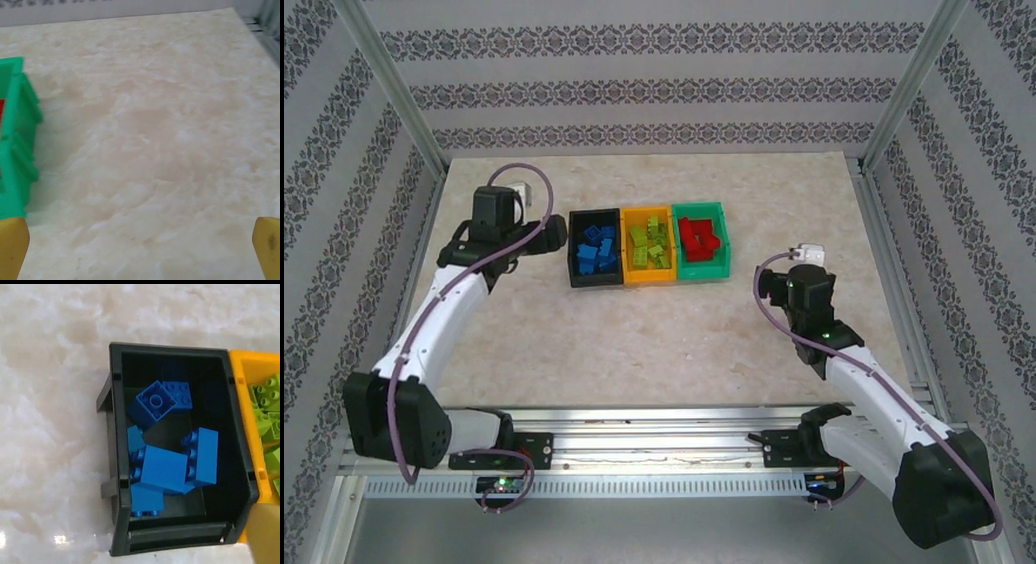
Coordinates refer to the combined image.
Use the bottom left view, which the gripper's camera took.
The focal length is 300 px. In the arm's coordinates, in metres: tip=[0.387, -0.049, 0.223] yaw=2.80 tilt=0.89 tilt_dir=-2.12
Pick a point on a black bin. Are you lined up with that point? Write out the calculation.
Black bin: at (116, 452)
Where the gripper would land if lowered straight down: (59, 531)
Gap right in the image ≈ 0.034 m
Gap up in the image ≈ 0.057 m
Image right, in the arm's axes = (cos(yaw), sin(yaw)) = (cos(2.80), sin(2.80)) = (-0.942, 0.335)
Image up, in the arm's axes = (-sin(yaw), cos(yaw)) = (-0.335, -0.942)
Move = gap right * image right + gap up * image up = 0.034 * (-0.942, 0.335) + 0.057 * (-0.335, -0.942) = (-0.051, -0.042) m
Target = tip + move = (0.387, -0.049) + (-0.051, -0.042) = (0.336, -0.091) m
Distance to move = sqrt((-0.051)^2 + (-0.042)^2) = 0.066 m
Lined up (within 0.02 m)? 0.066 >= 0.02, so no
